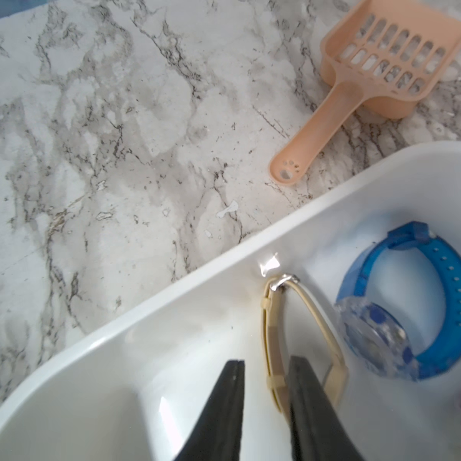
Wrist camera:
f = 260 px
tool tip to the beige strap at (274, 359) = 0.04 m
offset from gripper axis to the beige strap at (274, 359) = right by 0.01 m, then down by 0.03 m
